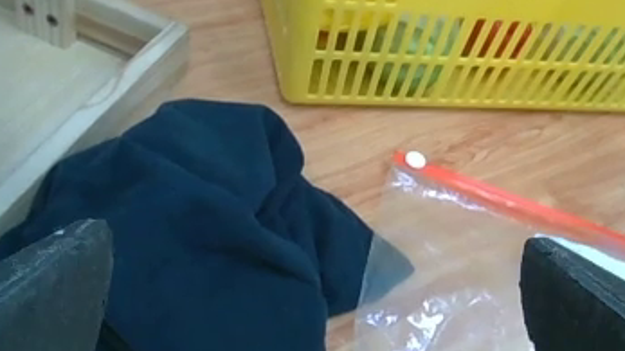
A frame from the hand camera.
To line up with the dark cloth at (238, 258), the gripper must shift left.
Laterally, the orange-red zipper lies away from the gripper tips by 18 cm right.
